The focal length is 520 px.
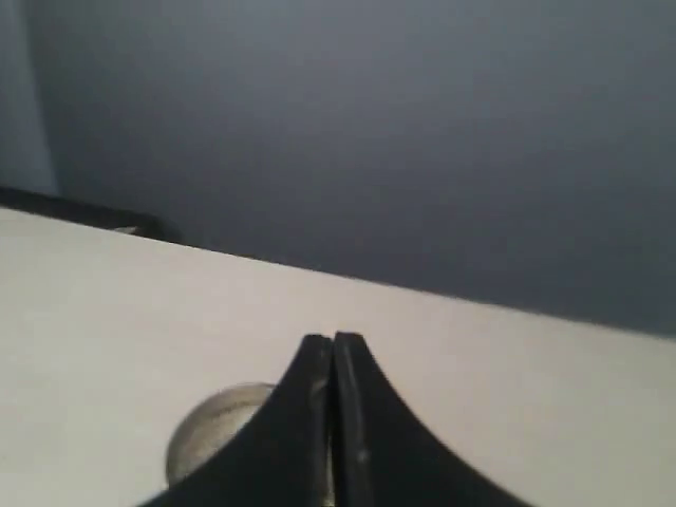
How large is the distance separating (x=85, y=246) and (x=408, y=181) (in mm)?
514

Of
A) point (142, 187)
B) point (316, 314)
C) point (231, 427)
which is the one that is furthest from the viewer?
point (142, 187)

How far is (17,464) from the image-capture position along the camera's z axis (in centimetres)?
48.8

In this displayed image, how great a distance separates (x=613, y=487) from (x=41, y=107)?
1.049 meters

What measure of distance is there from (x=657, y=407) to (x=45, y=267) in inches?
31.21

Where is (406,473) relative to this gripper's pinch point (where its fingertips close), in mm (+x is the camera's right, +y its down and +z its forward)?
(9, -1, -54)

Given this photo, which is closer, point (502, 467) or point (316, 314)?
point (502, 467)

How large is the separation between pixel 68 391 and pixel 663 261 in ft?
2.942

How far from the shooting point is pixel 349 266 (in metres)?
1.002

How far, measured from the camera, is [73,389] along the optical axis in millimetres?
563

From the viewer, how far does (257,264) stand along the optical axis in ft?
2.519

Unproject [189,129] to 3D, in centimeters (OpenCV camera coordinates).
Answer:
(-25.9, -18.1, 92.0)

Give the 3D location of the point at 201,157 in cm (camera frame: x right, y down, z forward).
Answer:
(-24.6, -13.5, 94.6)

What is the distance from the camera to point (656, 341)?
26.88 inches

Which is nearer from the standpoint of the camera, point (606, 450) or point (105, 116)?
point (606, 450)

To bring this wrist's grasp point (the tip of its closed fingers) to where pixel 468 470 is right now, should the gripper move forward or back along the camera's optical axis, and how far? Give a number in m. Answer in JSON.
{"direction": "back", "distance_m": 0.052}

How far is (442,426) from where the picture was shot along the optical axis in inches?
21.64

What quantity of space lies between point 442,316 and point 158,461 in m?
0.382

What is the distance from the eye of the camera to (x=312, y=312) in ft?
2.260

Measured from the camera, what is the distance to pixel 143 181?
39.99 inches

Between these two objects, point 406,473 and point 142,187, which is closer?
point 406,473

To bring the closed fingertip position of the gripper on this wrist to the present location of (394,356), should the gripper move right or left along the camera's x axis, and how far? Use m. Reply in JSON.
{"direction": "right", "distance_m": 0.071}

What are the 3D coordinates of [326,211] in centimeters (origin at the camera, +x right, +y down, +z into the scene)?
(-1.8, -3.7, 94.4)

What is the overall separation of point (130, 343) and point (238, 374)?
14.0 centimetres

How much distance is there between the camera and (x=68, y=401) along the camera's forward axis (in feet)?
1.801

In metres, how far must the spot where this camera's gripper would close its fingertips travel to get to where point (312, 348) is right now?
0.017

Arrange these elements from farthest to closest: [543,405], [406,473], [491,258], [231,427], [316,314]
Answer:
[491,258]
[316,314]
[543,405]
[231,427]
[406,473]
